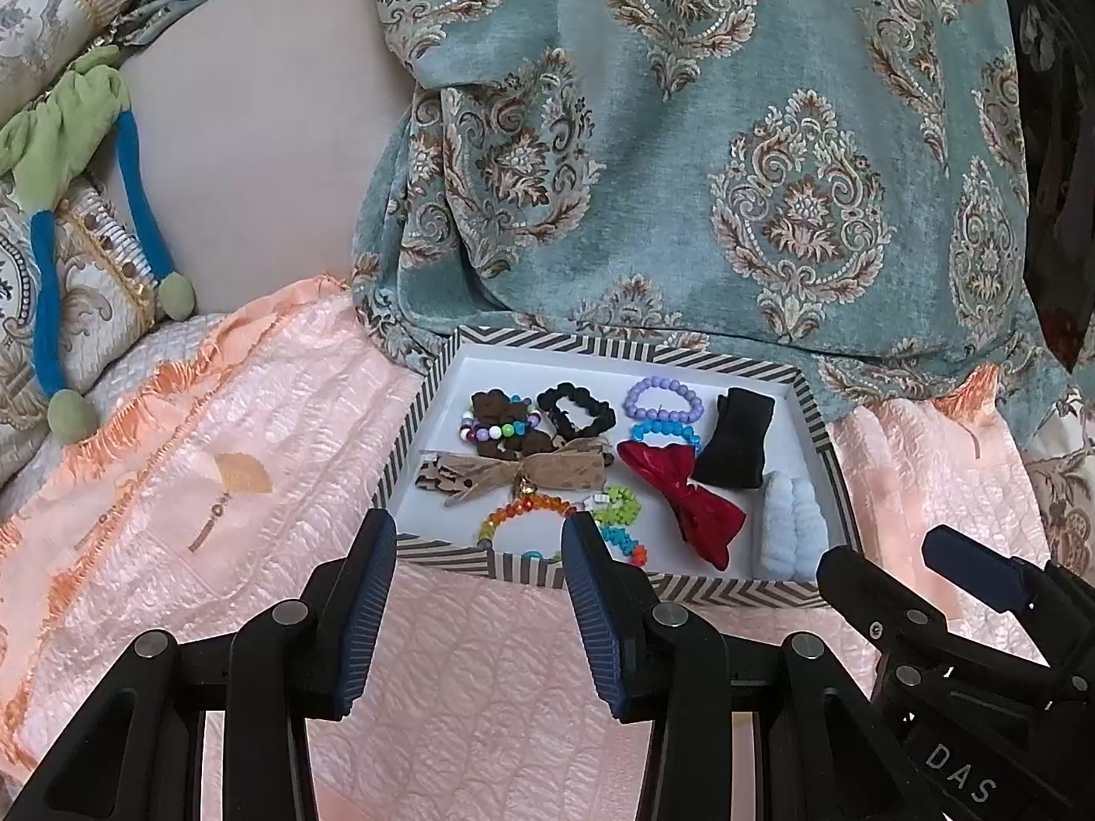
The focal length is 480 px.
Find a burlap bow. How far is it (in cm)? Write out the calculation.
Location: (575, 465)
Opposite edges: (416, 480), (604, 462)
Apparent size = sqrt((604 - 416)^2 + (480 - 462)^2) = 189 px
Physical size: about 13.4 cm
Distance = focal length * physical size / apparent size = 480 * 13.4 / 189 = 34.0 cm
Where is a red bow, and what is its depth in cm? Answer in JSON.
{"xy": [708, 521], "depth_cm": 28.3}
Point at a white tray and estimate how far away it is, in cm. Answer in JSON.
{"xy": [523, 363], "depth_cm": 44.5}
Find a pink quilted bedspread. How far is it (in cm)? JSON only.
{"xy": [480, 780], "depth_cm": 18.9}
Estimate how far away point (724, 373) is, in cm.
40.0
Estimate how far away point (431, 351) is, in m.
0.465
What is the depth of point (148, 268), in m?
0.603
